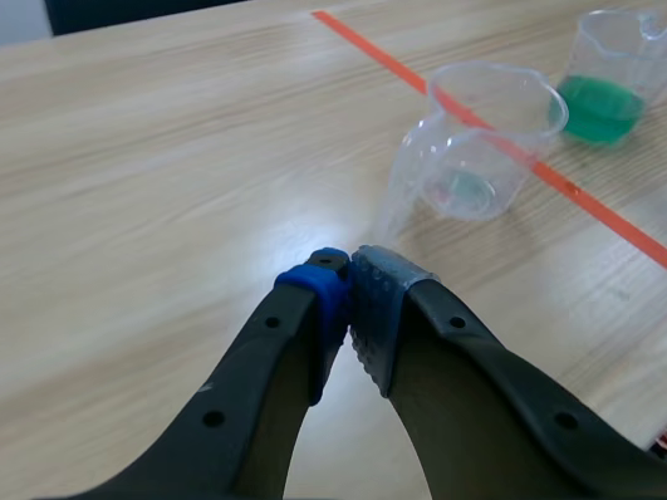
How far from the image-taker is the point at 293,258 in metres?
0.33

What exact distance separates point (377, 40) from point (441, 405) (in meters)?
0.55

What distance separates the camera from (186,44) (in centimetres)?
51.7

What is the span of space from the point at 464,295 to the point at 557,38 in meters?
0.46

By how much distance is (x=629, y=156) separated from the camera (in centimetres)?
46.0

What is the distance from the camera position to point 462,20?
63.4cm

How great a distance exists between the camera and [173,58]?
49.6 centimetres

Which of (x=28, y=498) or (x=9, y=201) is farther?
(x=9, y=201)

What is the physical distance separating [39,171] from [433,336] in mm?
372

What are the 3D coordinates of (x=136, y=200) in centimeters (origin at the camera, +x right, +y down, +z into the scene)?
(-14.3, -3.6, 35.2)

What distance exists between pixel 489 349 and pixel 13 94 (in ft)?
1.60

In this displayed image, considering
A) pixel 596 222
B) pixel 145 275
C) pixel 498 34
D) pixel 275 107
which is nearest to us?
pixel 145 275

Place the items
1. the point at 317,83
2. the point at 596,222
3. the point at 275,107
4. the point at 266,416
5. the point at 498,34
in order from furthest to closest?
the point at 498,34
the point at 317,83
the point at 275,107
the point at 596,222
the point at 266,416

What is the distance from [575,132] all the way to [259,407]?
19.12 inches

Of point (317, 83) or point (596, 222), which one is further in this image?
point (317, 83)

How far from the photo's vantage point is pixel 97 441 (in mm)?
237

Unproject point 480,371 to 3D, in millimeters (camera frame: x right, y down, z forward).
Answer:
(22, 18, 73)

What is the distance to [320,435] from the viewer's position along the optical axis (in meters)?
0.25

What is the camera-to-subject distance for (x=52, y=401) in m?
0.25

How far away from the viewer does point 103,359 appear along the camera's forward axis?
0.875 feet

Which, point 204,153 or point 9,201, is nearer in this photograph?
point 9,201

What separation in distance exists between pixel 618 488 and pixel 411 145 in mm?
273

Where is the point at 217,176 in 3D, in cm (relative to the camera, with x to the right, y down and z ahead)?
(-9.0, -5.7, 38.0)
